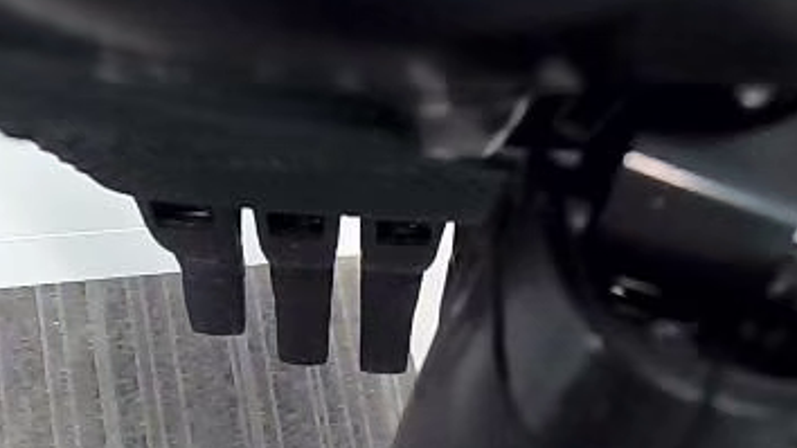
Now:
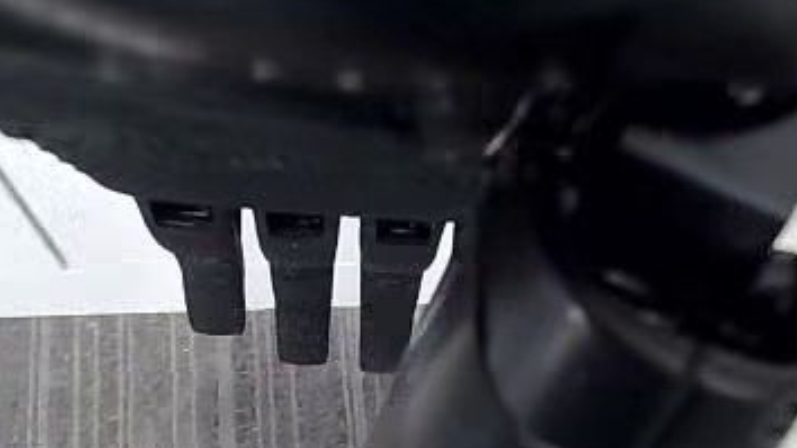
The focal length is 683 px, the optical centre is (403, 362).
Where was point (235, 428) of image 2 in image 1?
[117, 400]
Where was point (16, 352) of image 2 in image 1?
out of view
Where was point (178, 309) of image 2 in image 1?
[47, 282]
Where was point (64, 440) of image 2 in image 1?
out of view
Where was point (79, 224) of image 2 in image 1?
out of view
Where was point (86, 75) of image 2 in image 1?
on the gripper
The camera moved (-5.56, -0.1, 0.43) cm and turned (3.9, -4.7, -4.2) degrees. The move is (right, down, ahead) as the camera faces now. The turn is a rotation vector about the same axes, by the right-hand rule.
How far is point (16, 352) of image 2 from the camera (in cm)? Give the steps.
In image 1: out of view, so can't triangulate
Estimated depth ≈ 64.0 cm
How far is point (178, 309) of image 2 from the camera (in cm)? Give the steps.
In image 1: (47, 282)
Lens distortion: small
Corrected for the turn = (47, 282) rotated by (-3.9, 4.7, 4.2) degrees = (122, 308)
Shift in x = 122 − 178 = -56 px
Pixels from centre = 122 − 403 = -281 px
Depth = (focal length × move right − pixels from centre × move ahead) / shift = (683 × (-5.56) − (-281) × 0.43) / (-56) = (-3797.48 − (-120.83)) / (-56) = -3676.65 / (-56) = 65.7 cm
